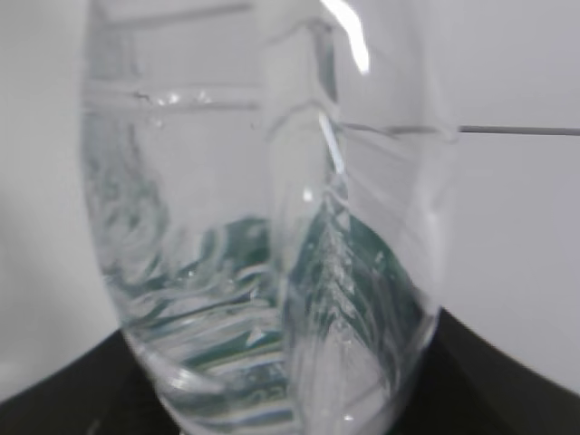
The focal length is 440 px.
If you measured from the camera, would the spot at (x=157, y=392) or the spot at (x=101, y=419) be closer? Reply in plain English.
Should be the spot at (x=101, y=419).
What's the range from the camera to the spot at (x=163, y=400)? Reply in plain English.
I'd say 0.085 meters.
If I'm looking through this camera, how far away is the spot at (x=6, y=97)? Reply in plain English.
It's roughly 0.211 meters from the lens.
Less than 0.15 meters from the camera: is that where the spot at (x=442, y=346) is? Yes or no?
Yes
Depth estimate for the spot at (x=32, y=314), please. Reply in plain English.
The camera is 0.229 meters from the spot at (x=32, y=314).
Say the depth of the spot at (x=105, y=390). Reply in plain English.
Somewhere near 0.068 meters.
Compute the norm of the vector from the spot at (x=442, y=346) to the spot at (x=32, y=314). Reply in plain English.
Approximately 0.220 meters.
